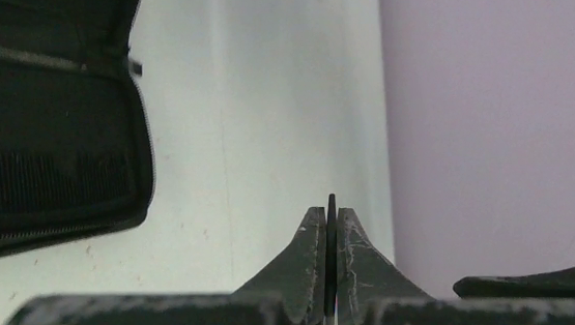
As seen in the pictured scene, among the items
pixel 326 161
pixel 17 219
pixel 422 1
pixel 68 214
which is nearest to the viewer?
pixel 17 219

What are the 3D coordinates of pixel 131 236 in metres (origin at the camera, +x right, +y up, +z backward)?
(-0.096, -0.046, -0.291)

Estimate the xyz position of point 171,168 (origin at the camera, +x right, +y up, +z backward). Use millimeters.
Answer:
(-80, -4, -325)

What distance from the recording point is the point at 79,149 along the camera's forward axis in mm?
254

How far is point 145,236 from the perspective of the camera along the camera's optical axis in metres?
0.302

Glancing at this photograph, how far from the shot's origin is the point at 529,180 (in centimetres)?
67.3

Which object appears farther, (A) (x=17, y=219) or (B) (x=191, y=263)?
(B) (x=191, y=263)

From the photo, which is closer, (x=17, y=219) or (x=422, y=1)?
(x=17, y=219)

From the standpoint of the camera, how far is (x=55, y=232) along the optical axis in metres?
0.232

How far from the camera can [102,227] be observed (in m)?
0.257

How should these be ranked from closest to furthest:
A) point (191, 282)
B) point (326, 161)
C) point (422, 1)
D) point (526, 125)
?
point (191, 282) < point (326, 161) < point (526, 125) < point (422, 1)

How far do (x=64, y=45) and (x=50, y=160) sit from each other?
6.3 centimetres

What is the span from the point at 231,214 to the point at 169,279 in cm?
8.0

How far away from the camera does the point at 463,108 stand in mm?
727

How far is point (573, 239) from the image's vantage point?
639mm

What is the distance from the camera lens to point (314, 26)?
1.767 feet

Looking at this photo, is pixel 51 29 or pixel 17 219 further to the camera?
pixel 51 29

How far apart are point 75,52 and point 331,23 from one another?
39.0cm

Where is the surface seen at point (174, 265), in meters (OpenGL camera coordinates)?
(-0.077, -0.072, -0.321)

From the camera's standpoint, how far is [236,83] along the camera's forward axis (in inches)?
15.65

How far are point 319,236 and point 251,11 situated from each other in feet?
1.156

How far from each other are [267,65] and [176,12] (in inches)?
4.77

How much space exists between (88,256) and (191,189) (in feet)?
0.302
